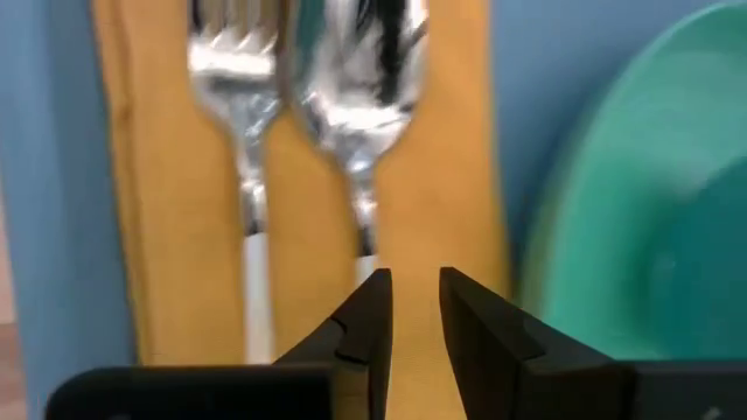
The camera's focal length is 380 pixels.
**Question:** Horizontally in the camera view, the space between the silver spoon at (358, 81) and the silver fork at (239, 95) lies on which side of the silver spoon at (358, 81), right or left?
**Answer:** Left.

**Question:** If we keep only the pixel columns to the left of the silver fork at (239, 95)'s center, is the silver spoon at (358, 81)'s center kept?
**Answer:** No.

